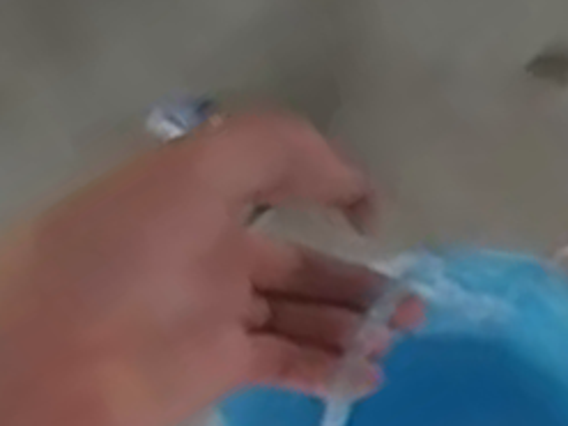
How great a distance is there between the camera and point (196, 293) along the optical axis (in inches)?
18.88

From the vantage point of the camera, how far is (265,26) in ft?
6.943

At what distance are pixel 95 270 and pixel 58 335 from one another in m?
0.020

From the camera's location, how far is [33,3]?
6.884 ft

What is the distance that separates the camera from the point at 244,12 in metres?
2.121

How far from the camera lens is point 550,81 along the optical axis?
6.480 feet

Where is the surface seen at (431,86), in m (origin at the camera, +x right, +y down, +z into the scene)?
(0.187, -0.162, 2.050)

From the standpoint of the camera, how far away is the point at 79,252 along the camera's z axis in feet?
1.390

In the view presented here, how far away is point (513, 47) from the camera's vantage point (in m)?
2.024

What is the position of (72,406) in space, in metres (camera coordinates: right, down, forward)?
(-0.055, 0.051, 0.431)

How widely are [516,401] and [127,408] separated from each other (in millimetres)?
288

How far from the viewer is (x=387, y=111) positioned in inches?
80.48

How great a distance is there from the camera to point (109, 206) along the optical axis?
42.5 centimetres

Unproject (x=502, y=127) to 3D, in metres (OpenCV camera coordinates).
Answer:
(0.271, -0.107, 1.990)

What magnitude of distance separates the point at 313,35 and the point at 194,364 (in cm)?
165.1
